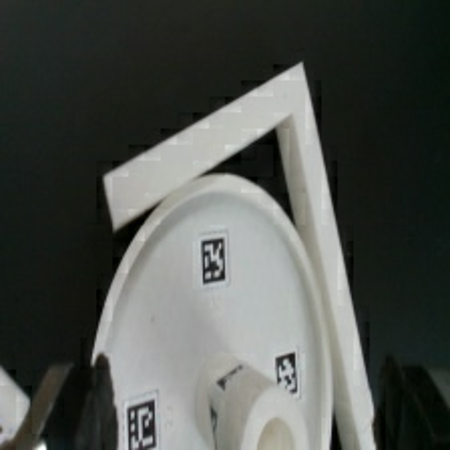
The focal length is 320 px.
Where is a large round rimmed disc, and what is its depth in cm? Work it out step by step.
Position in the image: (217, 266)
Edge pixels: (102, 314), (319, 310)
Size in the image = √((319 - 102)² + (314 - 310)²) = 217 px
Physical size ≈ 17.4 cm
Distance from the camera = focal length × physical size / size in the image = 320 × 17.4 / 217 = 25.7 cm
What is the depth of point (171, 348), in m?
0.244
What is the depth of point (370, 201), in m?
0.322
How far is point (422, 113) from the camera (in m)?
0.353
